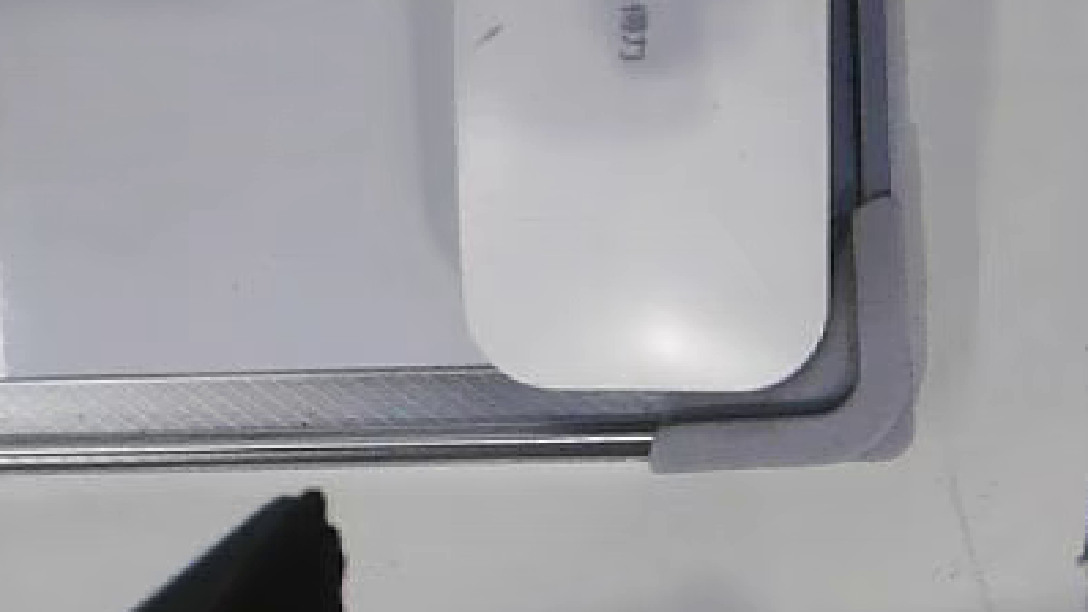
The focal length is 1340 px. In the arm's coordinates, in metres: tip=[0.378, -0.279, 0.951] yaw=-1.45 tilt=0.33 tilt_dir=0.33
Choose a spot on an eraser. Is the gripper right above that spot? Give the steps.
Eraser: at (638, 15)
Where the gripper would land: (740, 379)
Error right in the picture ≈ -0.016 m
Error up in the picture ≈ 0.060 m
Picture right, in the arm's axes = (cos(yaw), sin(yaw)) = (cos(-1.45), sin(-1.45)) = (0.121, -0.993)
Picture up, in the arm's axes = (-sin(yaw), cos(yaw)) = (0.993, 0.121)
Move = error right · picture right + error up · picture up = -0.016 · (0.121, -0.993) + 0.060 · (0.993, 0.121) = (0.058, 0.023) m
New position = tip + move = (0.378, -0.279) + (0.058, 0.023) = (0.436, -0.256) m
Distance to move = √(0.058² + 0.023²) = 0.062 m
Lined up (within 0.02 m)? 0.062 ≥ 0.02, so no
